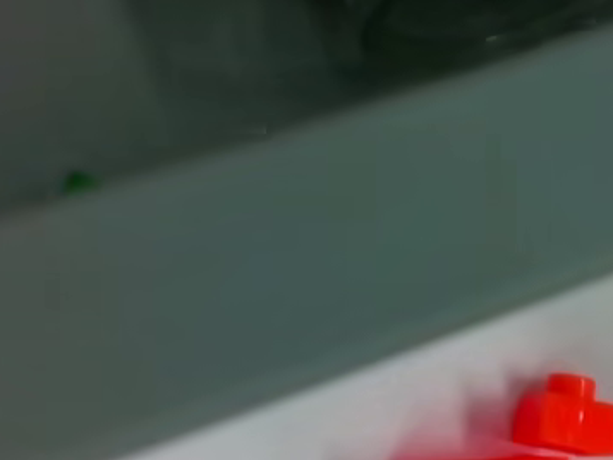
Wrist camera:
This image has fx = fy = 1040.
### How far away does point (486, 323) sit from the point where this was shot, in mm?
204 millimeters

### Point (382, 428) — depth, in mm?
199 millimeters

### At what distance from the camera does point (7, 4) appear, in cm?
20.0 centimeters

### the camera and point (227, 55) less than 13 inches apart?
Yes

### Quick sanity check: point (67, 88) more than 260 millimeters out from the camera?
No

